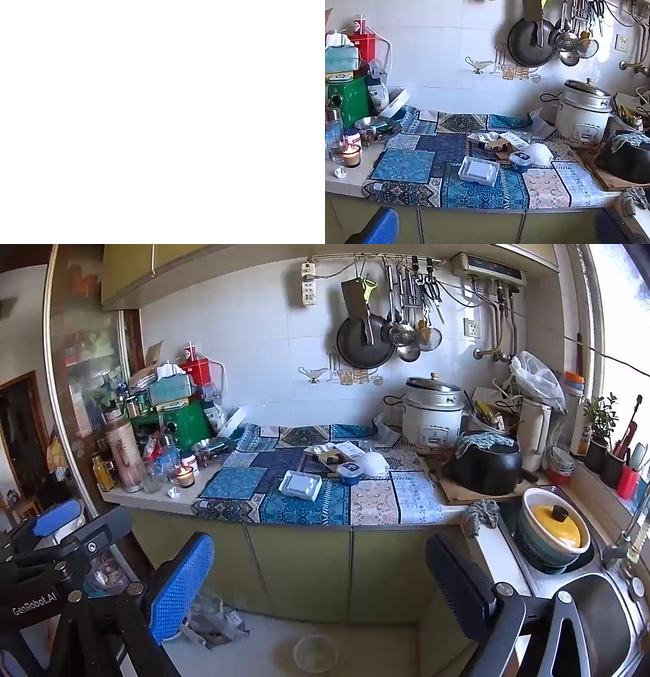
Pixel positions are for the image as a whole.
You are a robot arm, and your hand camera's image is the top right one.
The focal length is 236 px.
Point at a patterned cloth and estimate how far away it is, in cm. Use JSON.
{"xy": [404, 163], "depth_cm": 78.3}
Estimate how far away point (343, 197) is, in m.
0.680
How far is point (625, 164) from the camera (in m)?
0.784
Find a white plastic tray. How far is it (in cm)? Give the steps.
Pixel: (478, 172)
Endpoints: (460, 167), (497, 176)
Size in pixels = sqrt((497 - 460)^2 + (176 - 167)^2) = 38 px
True size ≈ 12.6 cm
Depth = focal length * true size / size in pixels = 236 * 12.6 / 38 = 78.3 cm
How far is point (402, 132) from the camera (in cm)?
101.8
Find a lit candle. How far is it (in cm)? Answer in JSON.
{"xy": [352, 156], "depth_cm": 70.7}
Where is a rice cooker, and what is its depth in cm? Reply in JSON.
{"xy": [584, 111], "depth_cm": 96.2}
